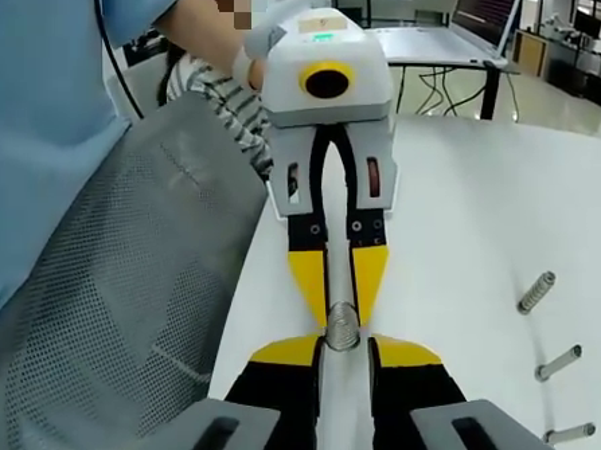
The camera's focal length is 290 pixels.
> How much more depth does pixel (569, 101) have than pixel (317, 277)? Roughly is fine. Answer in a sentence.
The additional distance from the camera to pixel (569, 101), beyond pixel (317, 277), is 83 inches.
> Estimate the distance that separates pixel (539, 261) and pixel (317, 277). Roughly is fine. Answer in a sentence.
Taking depth into account, pixel (539, 261) and pixel (317, 277) are 11 inches apart.
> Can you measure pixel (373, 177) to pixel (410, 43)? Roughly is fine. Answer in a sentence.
Pixel (410, 43) lies at a distance from pixel (373, 177) of about 18 inches.
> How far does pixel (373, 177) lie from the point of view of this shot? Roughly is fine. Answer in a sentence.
The distance between the lens and pixel (373, 177) is 6 inches.
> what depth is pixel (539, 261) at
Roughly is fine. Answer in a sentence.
The range from the camera to pixel (539, 261) is 9 inches.
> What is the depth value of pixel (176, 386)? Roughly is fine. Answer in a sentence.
In camera coordinates, pixel (176, 386) has a depth of 9 inches.
